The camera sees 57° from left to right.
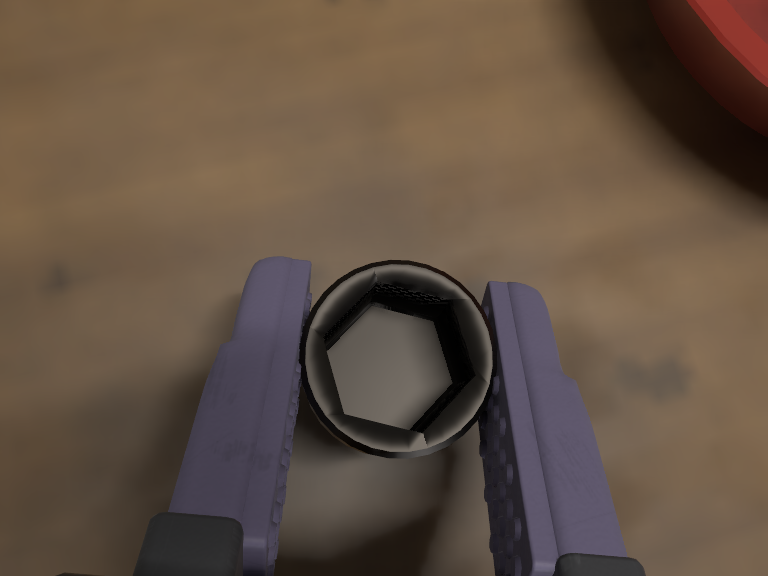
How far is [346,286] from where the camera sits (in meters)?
0.11

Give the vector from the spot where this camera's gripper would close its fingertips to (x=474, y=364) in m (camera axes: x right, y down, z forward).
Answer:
(0.012, 0.009, -0.020)

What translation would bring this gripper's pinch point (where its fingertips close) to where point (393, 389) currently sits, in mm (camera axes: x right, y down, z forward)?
(0, 15, -5)

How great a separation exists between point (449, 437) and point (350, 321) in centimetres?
3.0

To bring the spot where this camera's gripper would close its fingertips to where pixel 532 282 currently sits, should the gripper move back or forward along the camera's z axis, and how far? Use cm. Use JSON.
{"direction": "forward", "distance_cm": 2.4}

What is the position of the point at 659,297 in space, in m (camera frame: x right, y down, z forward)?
(0.061, 0.002, 0.156)

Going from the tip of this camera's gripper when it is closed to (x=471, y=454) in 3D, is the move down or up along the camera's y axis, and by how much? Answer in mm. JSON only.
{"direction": "down", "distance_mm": 31}

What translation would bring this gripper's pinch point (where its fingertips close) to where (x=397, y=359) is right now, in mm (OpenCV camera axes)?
(0, 10, -4)

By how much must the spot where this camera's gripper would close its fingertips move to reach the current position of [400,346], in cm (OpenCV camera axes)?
(0.1, 0.8, -0.3)

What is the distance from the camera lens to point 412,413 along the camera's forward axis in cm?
12.5

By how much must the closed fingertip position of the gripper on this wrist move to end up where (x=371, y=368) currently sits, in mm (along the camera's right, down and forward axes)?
(-4, 11, -5)

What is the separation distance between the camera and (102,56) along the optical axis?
156 millimetres

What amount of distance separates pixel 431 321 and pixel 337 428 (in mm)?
31

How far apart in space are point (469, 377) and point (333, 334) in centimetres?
2.4

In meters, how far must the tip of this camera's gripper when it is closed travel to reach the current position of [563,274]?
0.04

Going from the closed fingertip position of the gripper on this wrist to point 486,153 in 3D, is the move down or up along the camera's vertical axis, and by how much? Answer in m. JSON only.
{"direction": "up", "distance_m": 0.033}

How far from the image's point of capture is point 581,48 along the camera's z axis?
0.17m

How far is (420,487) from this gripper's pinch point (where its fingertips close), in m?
0.04

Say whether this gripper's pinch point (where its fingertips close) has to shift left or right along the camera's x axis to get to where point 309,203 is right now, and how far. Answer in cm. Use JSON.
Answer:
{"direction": "left", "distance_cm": 1.8}

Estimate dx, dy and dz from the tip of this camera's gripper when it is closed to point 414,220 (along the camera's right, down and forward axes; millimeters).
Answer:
(5, -18, 24)
